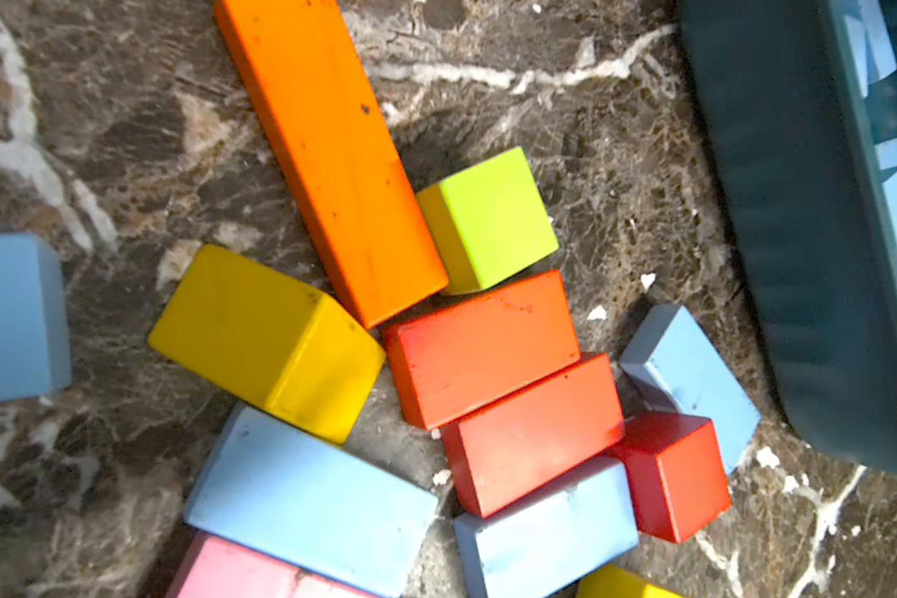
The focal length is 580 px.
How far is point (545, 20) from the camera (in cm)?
20.4
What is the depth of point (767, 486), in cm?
25.3
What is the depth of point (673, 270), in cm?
22.9
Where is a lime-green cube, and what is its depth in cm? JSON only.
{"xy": [484, 206], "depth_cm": 15.6}
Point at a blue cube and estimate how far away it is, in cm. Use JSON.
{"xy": [672, 362], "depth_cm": 20.7}
